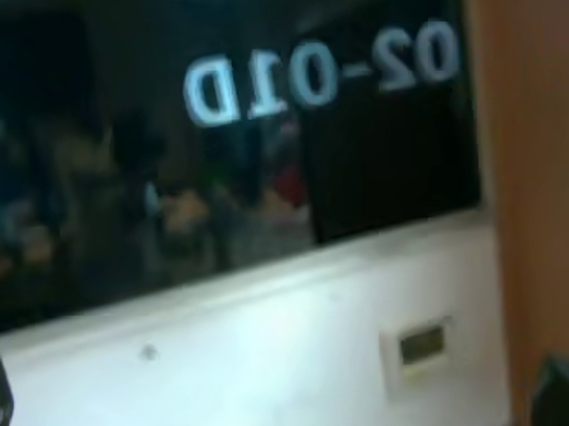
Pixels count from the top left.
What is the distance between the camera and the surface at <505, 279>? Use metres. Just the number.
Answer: 0.841
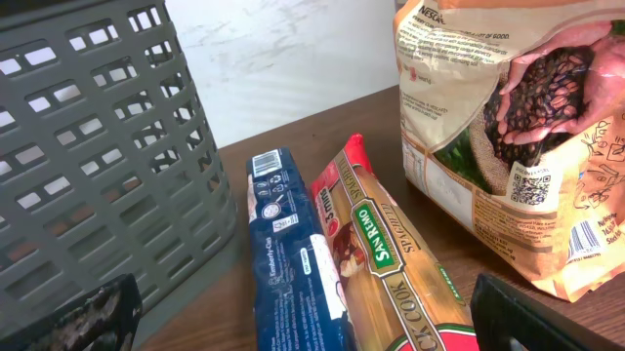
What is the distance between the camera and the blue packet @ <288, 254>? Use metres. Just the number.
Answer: 0.234
